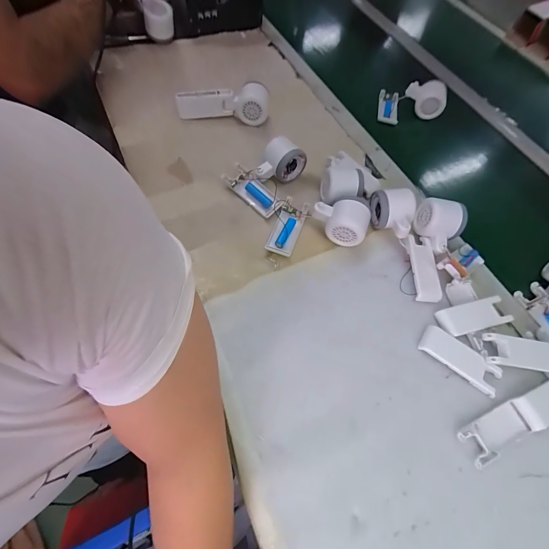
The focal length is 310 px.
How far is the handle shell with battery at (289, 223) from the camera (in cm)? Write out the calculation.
Edges: (290, 198), (271, 252)
Actual size ≈ 8.8 cm
Size in pixels = √((290 − 271)² + (252 − 198)²) = 57 px
Depth = focal length × actual size / size in pixels = 310 × 8.8 / 57 = 47.9 cm
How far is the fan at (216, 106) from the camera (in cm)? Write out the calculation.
Edges: (178, 114), (269, 101)
Actual size ≈ 16.6 cm
Size in pixels = √((269 − 178)² + (114 − 101)²) = 92 px
Depth = focal length × actual size / size in pixels = 310 × 16.6 / 92 = 55.9 cm
